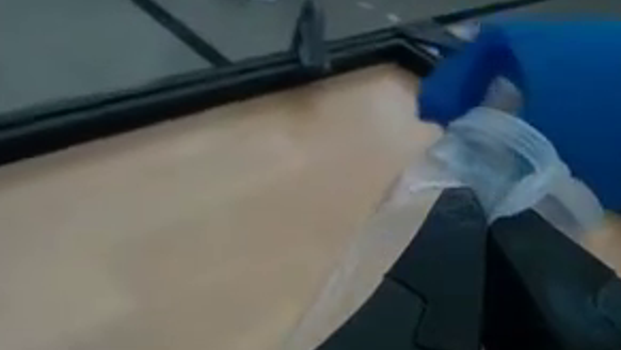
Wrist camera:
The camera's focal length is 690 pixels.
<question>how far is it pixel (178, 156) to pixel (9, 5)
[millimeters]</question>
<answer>1885 mm.</answer>
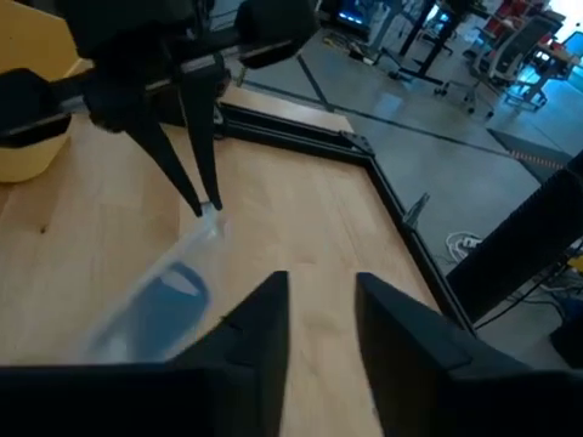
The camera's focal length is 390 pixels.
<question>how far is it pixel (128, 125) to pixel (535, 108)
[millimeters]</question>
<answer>5659 mm.</answer>
